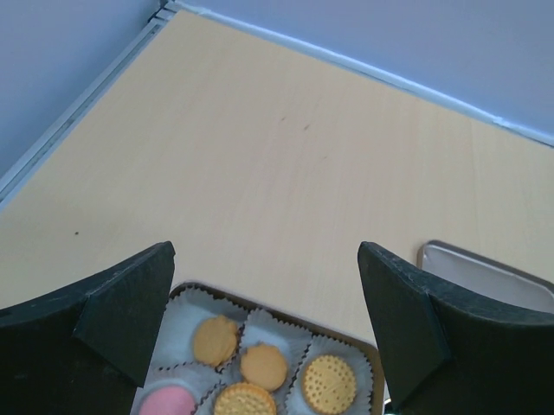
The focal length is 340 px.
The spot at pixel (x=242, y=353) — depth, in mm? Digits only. 277
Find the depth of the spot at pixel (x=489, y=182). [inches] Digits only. 19.1
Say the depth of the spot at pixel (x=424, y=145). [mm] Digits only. 496
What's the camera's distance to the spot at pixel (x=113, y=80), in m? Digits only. 0.428
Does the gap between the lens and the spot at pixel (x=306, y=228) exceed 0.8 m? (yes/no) no
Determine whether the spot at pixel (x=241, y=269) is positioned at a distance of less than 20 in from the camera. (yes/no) yes
